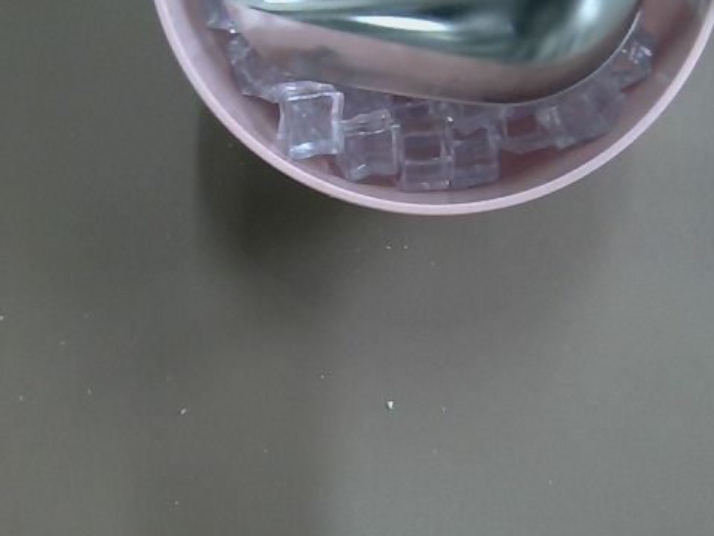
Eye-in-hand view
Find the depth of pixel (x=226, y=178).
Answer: about 0.336 meters
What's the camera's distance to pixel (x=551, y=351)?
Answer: about 0.327 meters
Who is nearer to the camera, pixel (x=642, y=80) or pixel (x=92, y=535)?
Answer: pixel (x=642, y=80)
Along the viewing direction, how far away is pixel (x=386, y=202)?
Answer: about 0.237 meters
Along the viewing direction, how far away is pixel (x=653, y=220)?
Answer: about 0.327 meters
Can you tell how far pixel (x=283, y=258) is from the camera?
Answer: about 0.333 meters
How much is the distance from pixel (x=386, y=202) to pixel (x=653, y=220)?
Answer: about 0.159 meters
